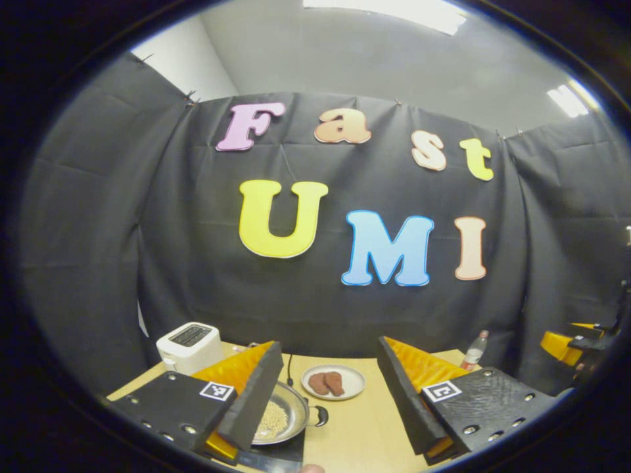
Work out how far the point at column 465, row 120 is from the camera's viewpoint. ~28.7 in.
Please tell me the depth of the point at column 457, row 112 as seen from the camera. ~28.7 in.
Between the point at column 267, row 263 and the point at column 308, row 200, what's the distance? ~11.6 in.
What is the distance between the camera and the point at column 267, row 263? ~29.3 in.
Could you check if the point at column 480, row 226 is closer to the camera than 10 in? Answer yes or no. No.
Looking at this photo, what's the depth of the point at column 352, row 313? ~29.0 in.
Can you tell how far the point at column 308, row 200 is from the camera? ~28.8 in.
